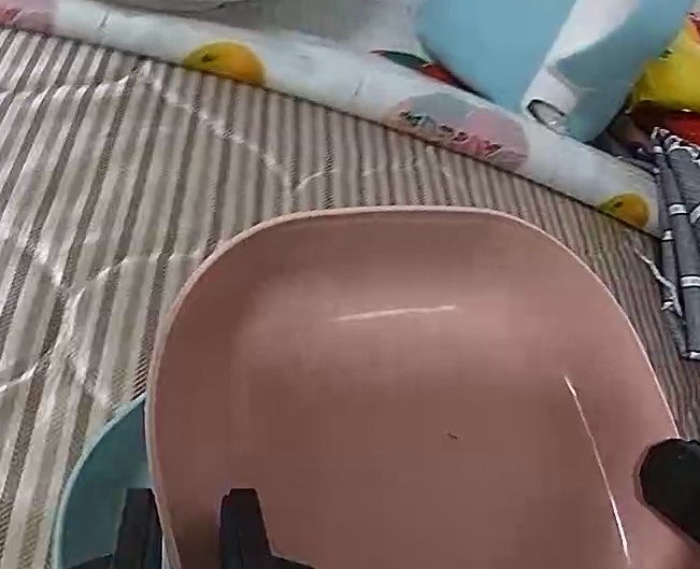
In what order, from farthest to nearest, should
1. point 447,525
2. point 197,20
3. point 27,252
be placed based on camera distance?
point 197,20
point 27,252
point 447,525

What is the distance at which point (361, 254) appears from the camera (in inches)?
6.80

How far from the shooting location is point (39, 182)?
22.7 centimetres

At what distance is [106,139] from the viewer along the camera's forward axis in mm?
254

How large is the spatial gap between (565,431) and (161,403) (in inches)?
4.69

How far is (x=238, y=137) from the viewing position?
288mm

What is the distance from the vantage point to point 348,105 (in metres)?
0.319

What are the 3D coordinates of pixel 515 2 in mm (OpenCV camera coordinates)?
(102, -159, 348)

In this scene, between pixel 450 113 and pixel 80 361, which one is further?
pixel 450 113

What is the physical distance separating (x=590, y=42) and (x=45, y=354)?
0.969 feet

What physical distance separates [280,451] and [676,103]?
16.85 inches

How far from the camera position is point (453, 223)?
178mm

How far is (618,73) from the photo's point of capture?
12.64 inches

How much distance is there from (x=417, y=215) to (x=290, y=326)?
0.141 feet

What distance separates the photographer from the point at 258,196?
269 millimetres

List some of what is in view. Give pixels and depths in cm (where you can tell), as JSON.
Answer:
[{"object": "light blue plate", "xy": [108, 487]}, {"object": "pink plate", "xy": [414, 412], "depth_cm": 16.7}]

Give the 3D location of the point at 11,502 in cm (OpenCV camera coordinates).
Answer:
(-9.2, 6.1, 15.8)
